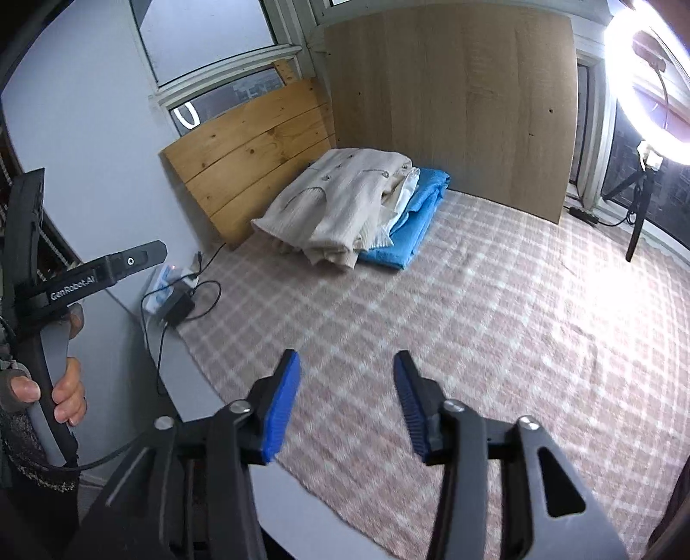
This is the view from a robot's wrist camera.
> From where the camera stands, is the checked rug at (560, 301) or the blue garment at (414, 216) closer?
checked rug
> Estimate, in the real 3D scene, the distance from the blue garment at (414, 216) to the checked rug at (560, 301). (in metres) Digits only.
0.270
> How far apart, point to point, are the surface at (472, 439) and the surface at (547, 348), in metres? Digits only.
0.293
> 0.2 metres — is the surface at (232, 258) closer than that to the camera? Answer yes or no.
no
